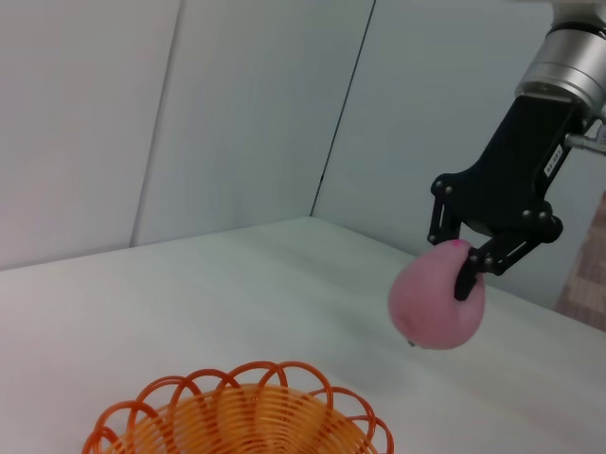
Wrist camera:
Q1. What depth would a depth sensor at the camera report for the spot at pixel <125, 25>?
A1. 484 mm

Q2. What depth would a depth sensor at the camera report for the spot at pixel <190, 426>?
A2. 314 mm

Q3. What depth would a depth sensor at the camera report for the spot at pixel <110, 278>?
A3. 509 mm

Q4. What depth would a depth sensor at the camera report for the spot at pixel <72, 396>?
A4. 345 mm

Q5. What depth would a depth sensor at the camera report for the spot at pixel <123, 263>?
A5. 548 mm

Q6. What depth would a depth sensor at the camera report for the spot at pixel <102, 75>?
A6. 483 mm

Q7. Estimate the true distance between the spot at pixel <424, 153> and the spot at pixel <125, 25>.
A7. 493 mm

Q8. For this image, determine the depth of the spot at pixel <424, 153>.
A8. 846 mm

